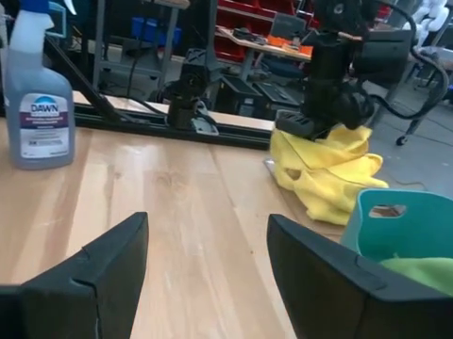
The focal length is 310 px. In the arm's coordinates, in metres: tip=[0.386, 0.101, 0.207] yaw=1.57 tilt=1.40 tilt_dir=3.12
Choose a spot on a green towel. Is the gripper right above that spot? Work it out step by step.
Green towel: pixel (450, 276)
Where the gripper would land: below the picture
Gap right in the picture ≈ 0.283 m
Gap up in the picture ≈ 0.123 m
Picture right, in the arm's axes = (cos(yaw), sin(yaw)) = (cos(1.57), sin(1.57)) = (0.001, 1.000)
Picture up, in the arm's axes = (-sin(yaw), cos(yaw)) = (-1.000, 0.001)
Move = gap right · picture right + gap up · picture up = 0.283 · (0.001, 1.000) + 0.123 · (-1.000, 0.001) = (-0.123, 0.283) m
Goal = tip + move = (0.386, 0.101) + (-0.123, 0.283) = (0.263, 0.384) m
Distance to move = √((-0.123)² + 0.283²) = 0.309 m
Lined up (within 0.02 m)? 0.309 ≥ 0.02, so no
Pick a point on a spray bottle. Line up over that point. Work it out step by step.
Spray bottle: pixel (38, 89)
Where the gripper would land: below the picture
Gap right in the picture ≈ -0.190 m
Gap up in the picture ≈ 0.311 m
Picture right, in the arm's axes = (cos(yaw), sin(yaw)) = (cos(1.57), sin(1.57)) = (0.001, 1.000)
Picture up, in the arm's axes = (-sin(yaw), cos(yaw)) = (-1.000, 0.001)
Move = gap right · picture right + gap up · picture up = -0.190 · (0.001, 1.000) + 0.311 · (-1.000, 0.001) = (-0.311, -0.190) m
Goal = tip + move = (0.386, 0.101) + (-0.311, -0.190) = (0.075, -0.089) m
Distance to move = √((-0.311)² + (-0.190)²) = 0.364 m
Lined up before moving (within 0.02 m)? 0.364 ≥ 0.02, so no
